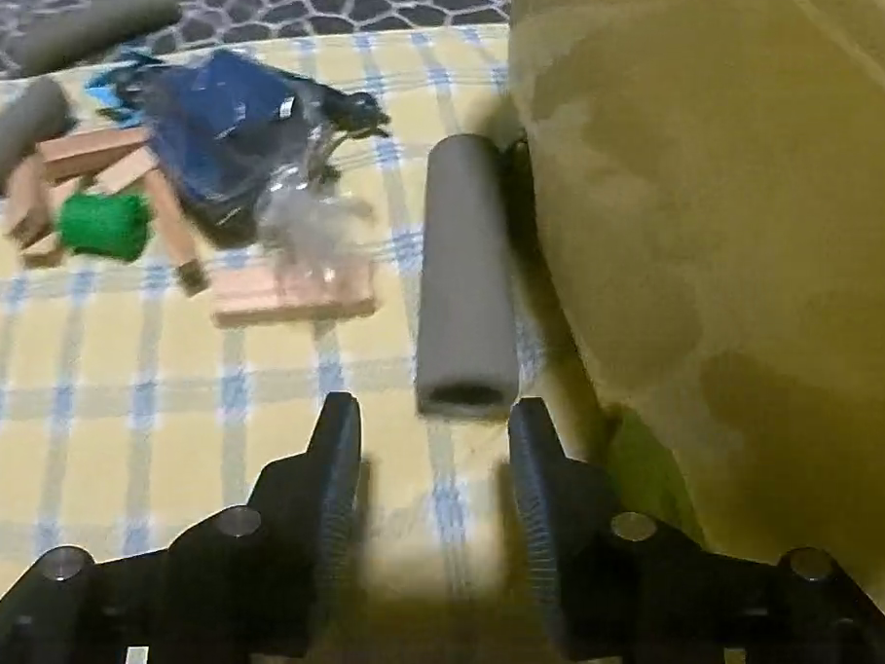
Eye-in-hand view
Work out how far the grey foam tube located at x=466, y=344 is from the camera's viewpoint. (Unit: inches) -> 6.3 in
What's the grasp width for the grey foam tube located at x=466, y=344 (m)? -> 0.026 m
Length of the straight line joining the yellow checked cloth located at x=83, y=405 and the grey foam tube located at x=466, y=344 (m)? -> 0.121 m
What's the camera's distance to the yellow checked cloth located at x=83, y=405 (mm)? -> 162 mm
